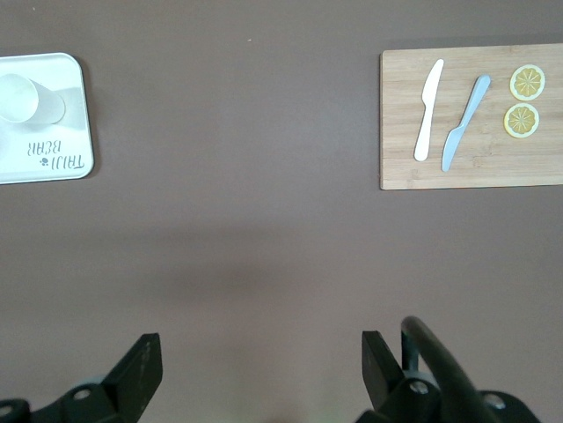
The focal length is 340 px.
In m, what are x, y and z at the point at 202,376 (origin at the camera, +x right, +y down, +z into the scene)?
(-0.160, 0.323, 0.668)

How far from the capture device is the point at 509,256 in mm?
625

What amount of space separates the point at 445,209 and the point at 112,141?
2.038 ft

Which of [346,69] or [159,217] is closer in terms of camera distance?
[346,69]

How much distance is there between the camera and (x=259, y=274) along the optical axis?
0.641 metres

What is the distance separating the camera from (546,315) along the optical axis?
0.638 m

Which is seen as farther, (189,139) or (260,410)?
(260,410)

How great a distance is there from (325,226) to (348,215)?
0.048m

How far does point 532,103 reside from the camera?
58.2cm

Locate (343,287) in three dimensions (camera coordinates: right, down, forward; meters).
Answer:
(0.113, 0.141, 0.641)

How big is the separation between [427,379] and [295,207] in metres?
0.524

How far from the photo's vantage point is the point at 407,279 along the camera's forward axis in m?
0.636

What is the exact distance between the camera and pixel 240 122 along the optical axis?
0.609m

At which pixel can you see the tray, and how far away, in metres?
[54,160], 0.623 metres

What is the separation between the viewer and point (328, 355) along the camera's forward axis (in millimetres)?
658

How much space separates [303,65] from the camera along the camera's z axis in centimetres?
59.5

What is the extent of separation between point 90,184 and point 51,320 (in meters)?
0.282
